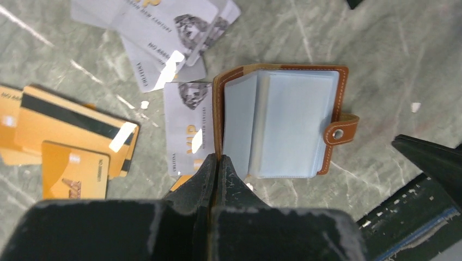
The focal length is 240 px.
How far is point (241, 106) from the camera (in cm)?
16.4
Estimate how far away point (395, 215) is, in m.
0.267
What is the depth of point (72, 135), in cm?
19.4
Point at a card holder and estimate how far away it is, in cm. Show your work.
Pixel: (287, 105)
Edges: (285, 64), (286, 177)
Size in the image = sqrt((286 - 285)^2 + (177 - 64)^2) = 113 px
True size: about 9.8 cm
Distance = focal length * true size / size in the image = 240 * 9.8 / 113 = 20.8 cm
